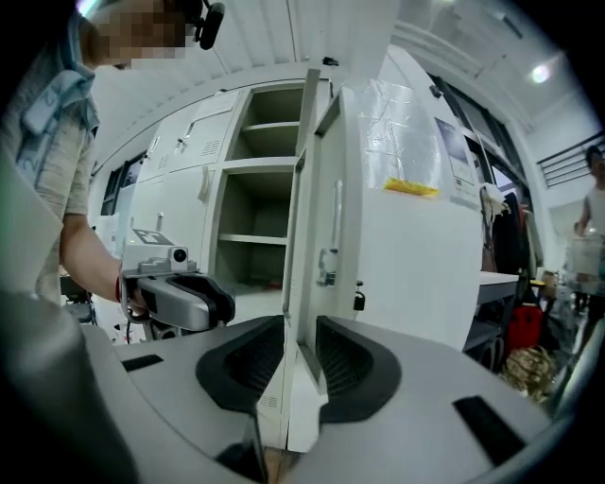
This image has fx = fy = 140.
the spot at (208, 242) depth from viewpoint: 37.4cm
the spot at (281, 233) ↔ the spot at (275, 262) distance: 15.2cm
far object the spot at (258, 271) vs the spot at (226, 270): the spot at (258, 271)
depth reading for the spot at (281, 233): 74.0cm
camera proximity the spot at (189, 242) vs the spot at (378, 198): the spot at (378, 198)
